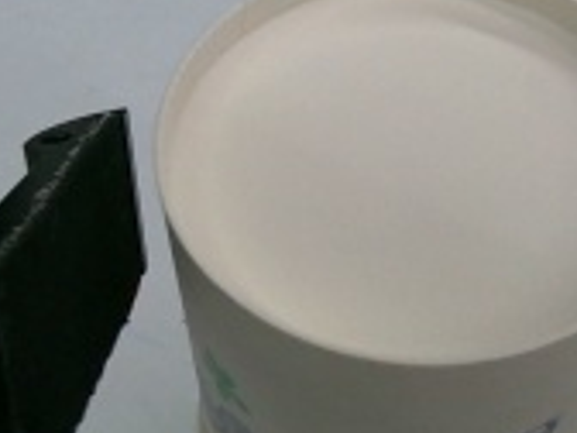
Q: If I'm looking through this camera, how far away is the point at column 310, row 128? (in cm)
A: Approx. 9 cm
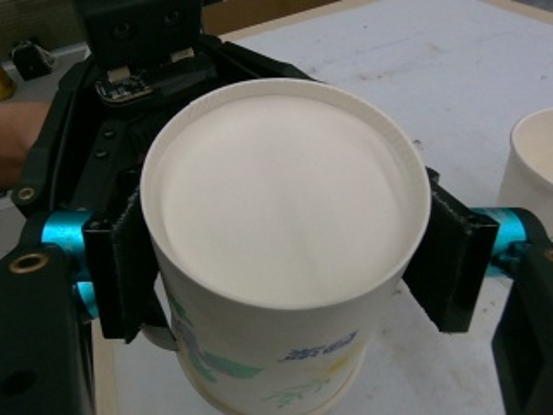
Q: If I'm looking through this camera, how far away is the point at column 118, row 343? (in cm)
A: Approx. 21 cm
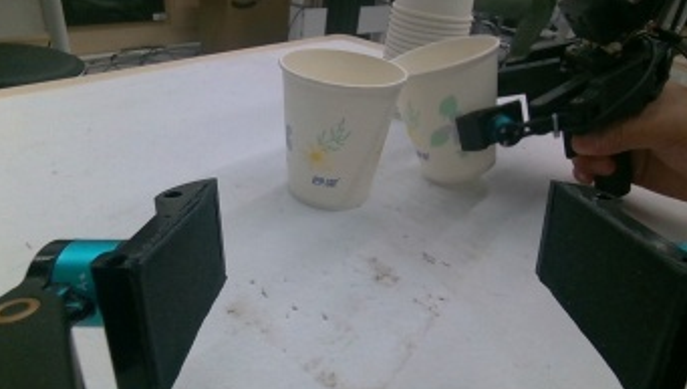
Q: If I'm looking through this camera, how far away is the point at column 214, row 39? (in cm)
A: Approx. 253 cm
